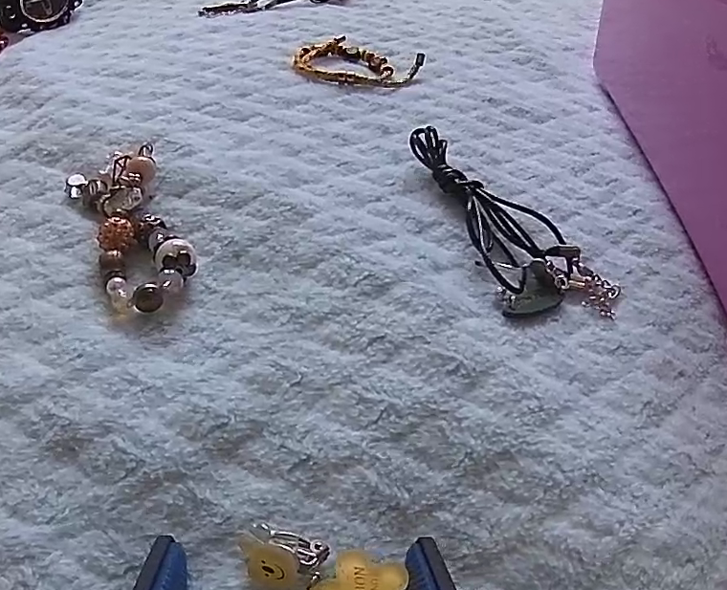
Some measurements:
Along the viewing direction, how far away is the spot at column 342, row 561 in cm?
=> Approx. 11.0 cm
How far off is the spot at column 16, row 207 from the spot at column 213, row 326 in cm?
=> Approx. 10.2 cm
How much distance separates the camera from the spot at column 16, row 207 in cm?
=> Approx. 18.7 cm
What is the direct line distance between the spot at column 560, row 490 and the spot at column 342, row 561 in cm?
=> Approx. 5.4 cm
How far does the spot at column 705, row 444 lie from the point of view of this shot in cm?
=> Approx. 14.1 cm
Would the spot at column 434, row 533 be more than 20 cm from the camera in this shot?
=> No
